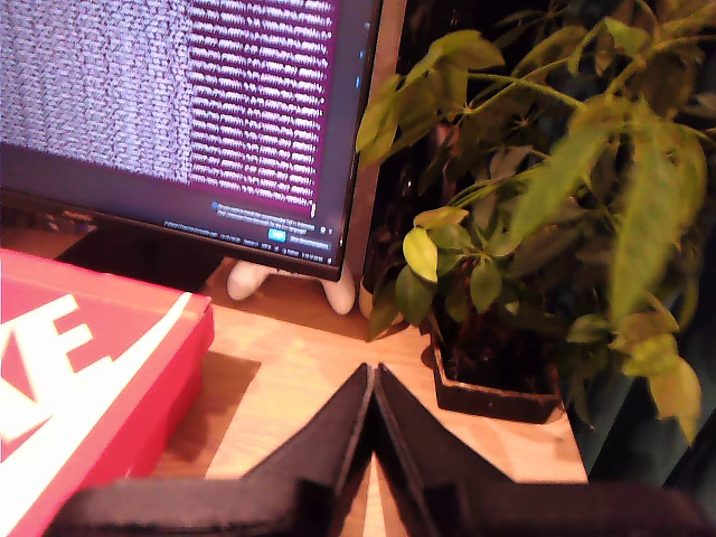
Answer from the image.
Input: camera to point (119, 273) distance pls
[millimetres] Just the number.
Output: 634
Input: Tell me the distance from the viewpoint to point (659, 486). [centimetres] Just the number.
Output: 70.3
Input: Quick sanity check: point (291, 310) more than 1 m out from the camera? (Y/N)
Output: N
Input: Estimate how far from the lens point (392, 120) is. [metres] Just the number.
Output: 0.462
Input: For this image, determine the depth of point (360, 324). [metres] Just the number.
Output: 0.625
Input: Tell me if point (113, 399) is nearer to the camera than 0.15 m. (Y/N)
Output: N
